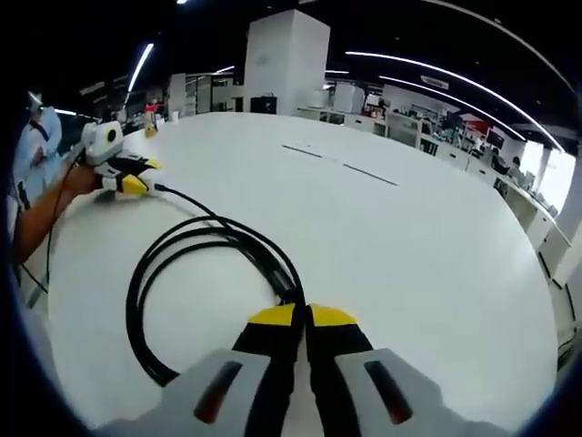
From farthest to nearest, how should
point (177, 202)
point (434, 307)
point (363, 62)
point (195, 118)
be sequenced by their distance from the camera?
point (363, 62)
point (195, 118)
point (177, 202)
point (434, 307)

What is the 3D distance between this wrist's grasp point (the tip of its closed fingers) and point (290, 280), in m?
0.030

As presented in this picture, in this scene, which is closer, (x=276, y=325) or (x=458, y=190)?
(x=276, y=325)

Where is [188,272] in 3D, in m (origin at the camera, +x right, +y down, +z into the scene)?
(-0.099, 0.045, 0.144)

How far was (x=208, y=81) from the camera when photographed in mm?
4604

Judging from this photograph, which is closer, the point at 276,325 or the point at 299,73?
the point at 276,325

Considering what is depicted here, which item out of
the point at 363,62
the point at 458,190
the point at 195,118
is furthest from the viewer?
the point at 363,62

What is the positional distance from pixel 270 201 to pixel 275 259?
0.105 metres

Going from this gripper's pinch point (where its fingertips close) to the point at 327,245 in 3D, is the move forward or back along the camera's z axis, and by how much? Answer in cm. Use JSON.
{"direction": "forward", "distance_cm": 6.3}

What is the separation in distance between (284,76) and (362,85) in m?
4.042

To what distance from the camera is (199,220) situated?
0.189 metres

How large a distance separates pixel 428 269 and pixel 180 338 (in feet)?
0.774

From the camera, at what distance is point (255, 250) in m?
0.169

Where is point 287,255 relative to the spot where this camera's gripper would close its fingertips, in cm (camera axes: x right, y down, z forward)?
(-2.4, -2.5, 4.7)

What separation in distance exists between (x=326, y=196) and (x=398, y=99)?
6.558m

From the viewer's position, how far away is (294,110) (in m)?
2.797

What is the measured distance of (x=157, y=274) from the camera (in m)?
0.134

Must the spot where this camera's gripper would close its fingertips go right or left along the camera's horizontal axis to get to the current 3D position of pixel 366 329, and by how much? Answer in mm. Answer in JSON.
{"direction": "right", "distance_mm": 37}

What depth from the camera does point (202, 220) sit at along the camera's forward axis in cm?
20.0

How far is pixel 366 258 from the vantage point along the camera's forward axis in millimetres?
180

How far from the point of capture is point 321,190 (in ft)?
0.932

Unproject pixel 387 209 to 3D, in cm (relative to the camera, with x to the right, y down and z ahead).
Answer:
(12.6, -1.8, 26.0)

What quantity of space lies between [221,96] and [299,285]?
22.580 feet

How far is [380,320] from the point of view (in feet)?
0.410

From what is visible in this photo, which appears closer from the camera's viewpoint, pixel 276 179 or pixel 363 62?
pixel 276 179

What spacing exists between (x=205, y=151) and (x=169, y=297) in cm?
41.1

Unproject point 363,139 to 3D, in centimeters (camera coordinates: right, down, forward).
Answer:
(24.7, -32.9, 69.1)
